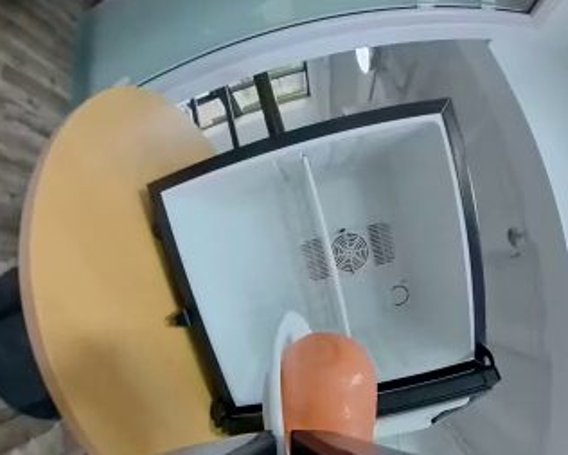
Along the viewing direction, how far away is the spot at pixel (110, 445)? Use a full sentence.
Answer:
From where the picture was taken, the spot at pixel (110, 445) is about 18.4 centimetres away.
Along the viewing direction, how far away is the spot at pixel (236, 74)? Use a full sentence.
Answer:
From where the picture was taken, the spot at pixel (236, 74) is about 119.7 centimetres away.
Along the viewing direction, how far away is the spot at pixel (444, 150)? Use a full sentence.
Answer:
From where the picture was taken, the spot at pixel (444, 150) is about 34.9 centimetres away.
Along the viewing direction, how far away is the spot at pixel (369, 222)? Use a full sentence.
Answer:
From where the picture was taken, the spot at pixel (369, 222) is about 55.7 centimetres away.
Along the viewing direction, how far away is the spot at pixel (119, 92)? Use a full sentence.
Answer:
From where the picture was taken, the spot at pixel (119, 92) is about 41.8 centimetres away.
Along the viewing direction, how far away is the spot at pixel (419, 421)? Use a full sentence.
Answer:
From where the picture was taken, the spot at pixel (419, 421) is about 48.8 centimetres away.
